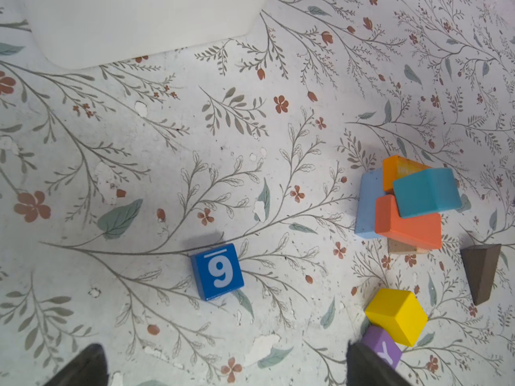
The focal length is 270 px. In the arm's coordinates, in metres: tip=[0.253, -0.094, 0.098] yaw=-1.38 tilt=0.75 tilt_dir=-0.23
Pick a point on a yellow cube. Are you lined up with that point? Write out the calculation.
Yellow cube: at (397, 315)
Where the gripper would land if it went straight down: (177, 315)
Offset right in the image ≈ 0.173 m
Offset up in the image ≈ -0.007 m
Image right, in the arm's axes = (cos(yaw), sin(yaw)) = (cos(-1.38), sin(-1.38)) = (0.190, -0.982)
Image up, in the arm's axes = (-sin(yaw), cos(yaw)) = (0.982, 0.190)
Move = offset right × image right + offset up × image up = 0.173 × (0.190, -0.982) + (-0.007) × (0.982, 0.190) = (0.026, -0.171) m
New position = tip + move = (0.253, -0.094) + (0.026, -0.171) = (0.279, -0.265) m
Distance to move = √(0.026² + (-0.171)²) = 0.173 m
Lined up (within 0.02 m)? 0.173 ≥ 0.02, so no
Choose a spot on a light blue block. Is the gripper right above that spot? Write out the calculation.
Light blue block: at (367, 208)
Where the gripper would land if it went straight down: (177, 315)
Offset right in the image ≈ 0.173 m
Offset up in the image ≈ 0.080 m
Image right, in the arm's axes = (cos(yaw), sin(yaw)) = (cos(-1.38), sin(-1.38)) = (0.190, -0.982)
Image up, in the arm's axes = (-sin(yaw), cos(yaw)) = (0.982, 0.190)
Move = offset right × image right + offset up × image up = 0.173 × (0.190, -0.982) + 0.080 × (0.982, 0.190) = (0.111, -0.155) m
New position = tip + move = (0.253, -0.094) + (0.111, -0.155) = (0.364, -0.249) m
Distance to move = √(0.111² + (-0.155)²) = 0.191 m
Lined up (within 0.02 m)? 0.191 ≥ 0.02, so no
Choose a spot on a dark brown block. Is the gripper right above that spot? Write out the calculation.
Dark brown block: at (481, 271)
Where the gripper would land if it went straight down: (177, 315)
Offset right in the image ≈ 0.328 m
Offset up in the image ≈ 0.024 m
Image right, in the arm's axes = (cos(yaw), sin(yaw)) = (cos(-1.38), sin(-1.38)) = (0.190, -0.982)
Image up, in the arm's axes = (-sin(yaw), cos(yaw)) = (0.982, 0.190)
Move = offset right × image right + offset up × image up = 0.328 × (0.190, -0.982) + 0.024 × (0.982, 0.190) = (0.086, -0.318) m
New position = tip + move = (0.253, -0.094) + (0.086, -0.318) = (0.339, -0.412) m
Distance to move = √(0.086² + (-0.318)²) = 0.329 m
Lined up (within 0.02 m)? 0.329 ≥ 0.02, so no
